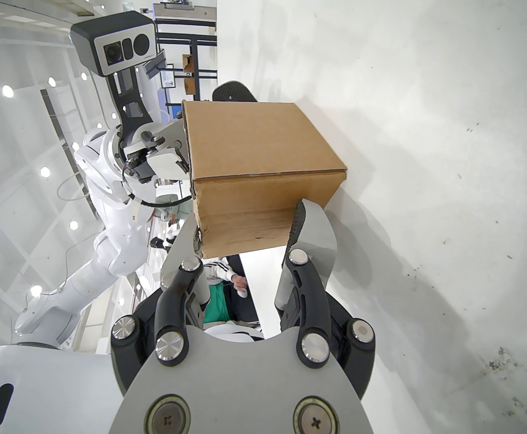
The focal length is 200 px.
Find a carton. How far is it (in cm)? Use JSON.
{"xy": [263, 144], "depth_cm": 10.2}
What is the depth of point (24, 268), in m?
2.993
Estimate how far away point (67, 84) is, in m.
3.839
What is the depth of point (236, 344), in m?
0.060
